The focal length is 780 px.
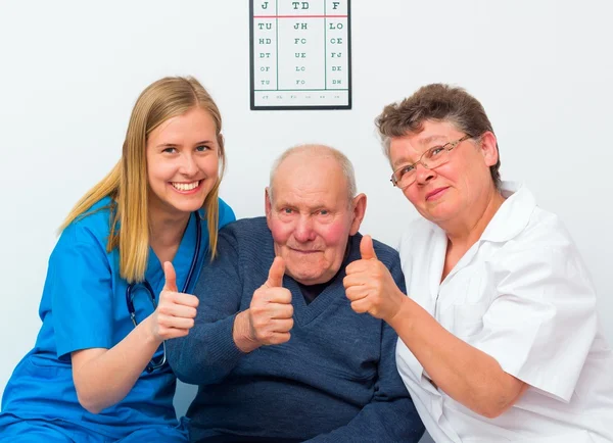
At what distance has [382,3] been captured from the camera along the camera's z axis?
265 centimetres

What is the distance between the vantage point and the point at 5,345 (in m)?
2.73

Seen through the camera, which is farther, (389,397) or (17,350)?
(17,350)

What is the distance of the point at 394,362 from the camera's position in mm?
1918

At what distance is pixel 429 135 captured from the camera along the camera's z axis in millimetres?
1822

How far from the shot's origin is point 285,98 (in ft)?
8.76

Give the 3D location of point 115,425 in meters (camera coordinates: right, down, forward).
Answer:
(-0.46, 0.50, 1.90)

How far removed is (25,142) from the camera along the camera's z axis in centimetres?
270

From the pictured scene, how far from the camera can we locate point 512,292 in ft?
5.25

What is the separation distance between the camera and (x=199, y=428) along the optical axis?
1.97 metres

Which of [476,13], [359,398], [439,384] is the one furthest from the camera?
[476,13]

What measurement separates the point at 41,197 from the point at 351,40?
1200mm

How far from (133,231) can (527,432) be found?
101cm

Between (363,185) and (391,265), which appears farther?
(363,185)

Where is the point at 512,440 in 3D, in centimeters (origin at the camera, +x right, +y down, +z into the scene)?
(45, 48, 171)

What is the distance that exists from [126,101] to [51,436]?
1260mm

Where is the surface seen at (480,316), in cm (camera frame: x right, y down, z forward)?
(38, 21, 173)

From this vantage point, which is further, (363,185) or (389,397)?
(363,185)

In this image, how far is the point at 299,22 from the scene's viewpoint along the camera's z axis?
2670 mm

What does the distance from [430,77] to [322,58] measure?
375mm

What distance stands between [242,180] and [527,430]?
1337mm

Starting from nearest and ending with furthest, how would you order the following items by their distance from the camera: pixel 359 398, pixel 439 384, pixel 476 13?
1. pixel 439 384
2. pixel 359 398
3. pixel 476 13

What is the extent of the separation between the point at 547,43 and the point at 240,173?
114 cm
